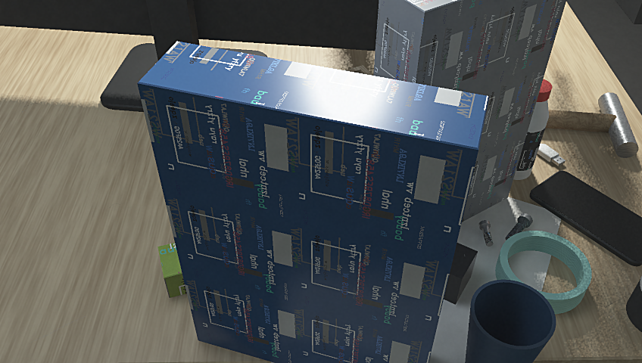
> depth of the plug @ (550, 154)
Report lengths in meters.
It's roughly 0.786 m from the lens.
> Depth estimate for pixel (215, 97), please. Report lengths in meters.
Maybe 0.379 m.
> Is the bolt @ (486, 232) less than 1.3 m away from where the picture was taken?
Yes
> Give the range difference of the monitor @ (196, 25) relative to pixel (540, 81). Report lengths in meters.
Around 0.224 m deeper.
> From the viewpoint of this shot, is the phone @ (592, 215) under 2 m away?
Yes
> If you stretched a string from the bolt @ (486, 232) straight to the monitor @ (196, 25), how long would it be in meters?
Straight line: 0.476 m.
